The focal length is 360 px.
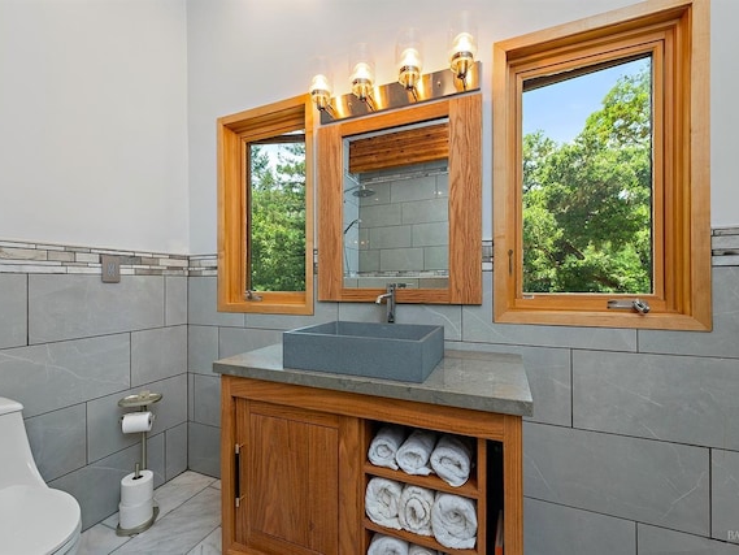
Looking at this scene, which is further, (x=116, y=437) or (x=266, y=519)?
(x=116, y=437)

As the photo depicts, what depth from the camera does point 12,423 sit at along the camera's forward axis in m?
1.22

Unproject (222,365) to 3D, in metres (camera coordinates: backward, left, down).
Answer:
(-1.28, 0.54, 0.32)

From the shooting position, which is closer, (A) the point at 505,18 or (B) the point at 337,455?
(B) the point at 337,455

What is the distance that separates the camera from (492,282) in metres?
1.45

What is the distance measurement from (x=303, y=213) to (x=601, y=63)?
4.66 feet

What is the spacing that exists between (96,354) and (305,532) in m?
1.23

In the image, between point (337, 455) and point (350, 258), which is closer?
point (337, 455)

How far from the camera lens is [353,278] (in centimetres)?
170

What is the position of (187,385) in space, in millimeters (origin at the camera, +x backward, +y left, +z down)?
(-2081, 1083, 641)

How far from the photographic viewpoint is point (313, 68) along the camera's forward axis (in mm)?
1694

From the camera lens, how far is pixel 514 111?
1500mm

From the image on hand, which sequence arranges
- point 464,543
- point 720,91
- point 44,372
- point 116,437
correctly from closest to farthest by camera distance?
point 464,543, point 720,91, point 44,372, point 116,437

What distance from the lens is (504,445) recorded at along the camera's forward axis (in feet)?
3.17

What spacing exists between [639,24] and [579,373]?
1266mm

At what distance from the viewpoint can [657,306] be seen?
4.35ft

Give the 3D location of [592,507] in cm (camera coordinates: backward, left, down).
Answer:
(-131, -80, 83)

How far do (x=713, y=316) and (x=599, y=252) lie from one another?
383mm

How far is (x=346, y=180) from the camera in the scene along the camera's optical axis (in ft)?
5.58

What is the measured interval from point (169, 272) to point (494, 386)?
1.79 metres

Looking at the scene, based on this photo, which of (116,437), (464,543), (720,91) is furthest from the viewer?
(116,437)

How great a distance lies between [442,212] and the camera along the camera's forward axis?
1.54 metres

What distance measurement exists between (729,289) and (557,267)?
0.49m
